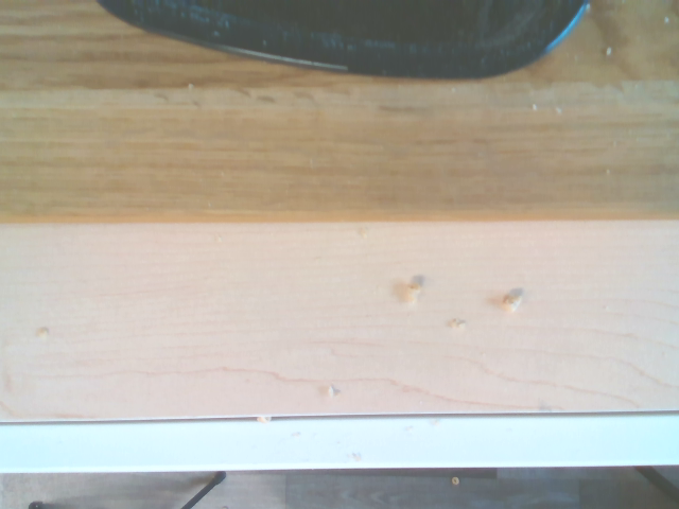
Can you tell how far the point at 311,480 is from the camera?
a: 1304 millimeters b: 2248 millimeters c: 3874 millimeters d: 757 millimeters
d
